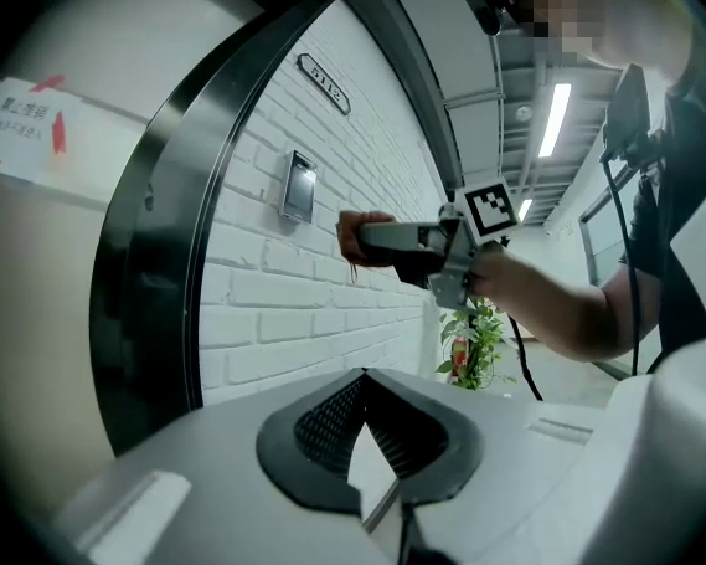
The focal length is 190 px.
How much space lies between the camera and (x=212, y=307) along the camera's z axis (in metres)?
0.25

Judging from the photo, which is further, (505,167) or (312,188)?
(505,167)

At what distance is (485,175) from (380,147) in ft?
9.26

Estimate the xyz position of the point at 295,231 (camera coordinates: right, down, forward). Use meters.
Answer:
(-0.123, -0.109, 0.389)

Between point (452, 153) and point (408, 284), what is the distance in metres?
2.72

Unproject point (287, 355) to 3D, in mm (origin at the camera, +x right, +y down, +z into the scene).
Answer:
(-134, 148, 359)

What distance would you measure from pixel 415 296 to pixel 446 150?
2.85 m

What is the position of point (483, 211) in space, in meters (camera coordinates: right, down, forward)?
(0.137, -0.075, 0.165)

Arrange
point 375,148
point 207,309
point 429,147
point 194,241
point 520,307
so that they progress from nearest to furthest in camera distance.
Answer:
1. point 520,307
2. point 194,241
3. point 207,309
4. point 375,148
5. point 429,147

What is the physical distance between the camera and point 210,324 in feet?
0.81

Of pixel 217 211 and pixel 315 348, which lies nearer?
pixel 217 211

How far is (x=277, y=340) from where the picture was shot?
0.34 m

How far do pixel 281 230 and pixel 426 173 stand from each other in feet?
6.38

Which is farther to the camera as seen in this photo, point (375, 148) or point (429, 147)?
point (429, 147)

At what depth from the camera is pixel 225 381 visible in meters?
0.25

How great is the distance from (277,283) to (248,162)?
0.24m

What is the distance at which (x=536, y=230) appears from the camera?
3486 millimetres

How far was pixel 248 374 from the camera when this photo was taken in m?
0.29

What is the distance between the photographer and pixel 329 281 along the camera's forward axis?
1.551 feet

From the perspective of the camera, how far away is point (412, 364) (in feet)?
3.32

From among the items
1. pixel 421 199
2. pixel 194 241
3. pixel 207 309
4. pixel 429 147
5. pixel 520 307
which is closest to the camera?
pixel 520 307

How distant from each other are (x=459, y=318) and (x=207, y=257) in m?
1.65

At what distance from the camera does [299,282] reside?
39.6cm
